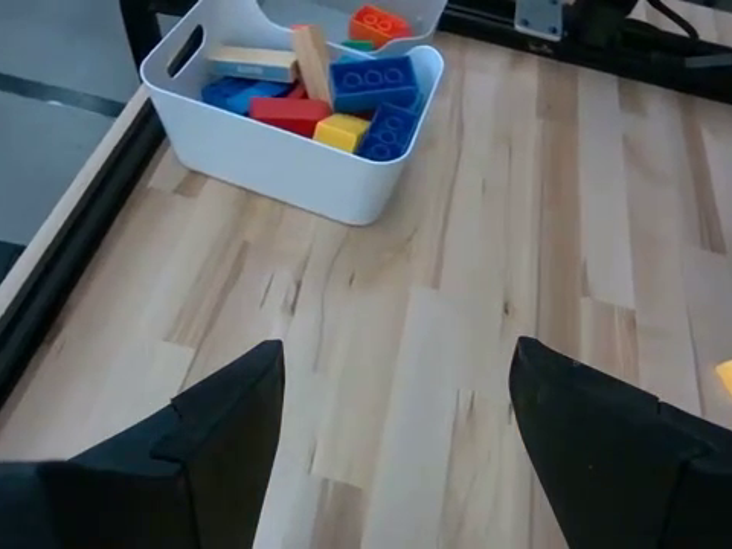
In this photo, of the point at x=77, y=23 and the point at x=446, y=385, the one closer to the camera is the point at x=446, y=385.
The estimated depth of the point at x=693, y=436 from the camera is 0.06 meters.
The z-distance from the camera to the point at x=580, y=205 is 0.44 meters.
